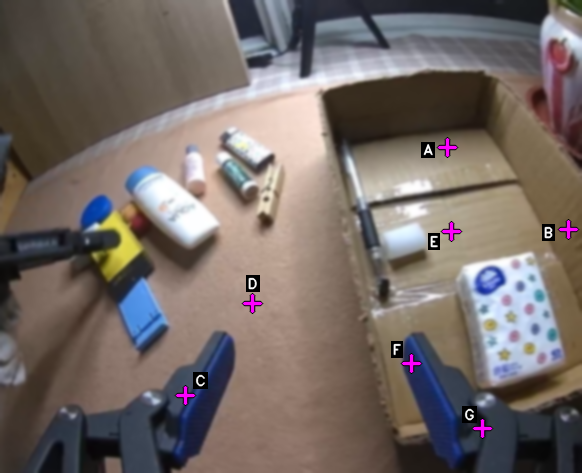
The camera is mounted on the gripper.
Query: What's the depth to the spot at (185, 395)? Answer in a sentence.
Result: I'd estimate 7.5 centimetres.
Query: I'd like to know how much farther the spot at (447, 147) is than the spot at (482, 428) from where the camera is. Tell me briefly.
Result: 18.9 centimetres, approximately.
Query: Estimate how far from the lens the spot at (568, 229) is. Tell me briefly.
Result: About 15.5 centimetres from the camera.
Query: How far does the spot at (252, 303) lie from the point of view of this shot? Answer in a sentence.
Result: Its depth is about 22.2 centimetres.
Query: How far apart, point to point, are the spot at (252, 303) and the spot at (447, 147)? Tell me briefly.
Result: Somewhere around 21.4 centimetres.
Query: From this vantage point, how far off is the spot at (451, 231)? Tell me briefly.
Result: Close to 20.6 centimetres.
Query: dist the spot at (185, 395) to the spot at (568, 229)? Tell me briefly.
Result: roughly 24.5 centimetres
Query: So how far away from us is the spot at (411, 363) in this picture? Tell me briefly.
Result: Around 10.0 centimetres.
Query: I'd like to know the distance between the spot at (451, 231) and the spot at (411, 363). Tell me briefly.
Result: Straight line: 13.9 centimetres.
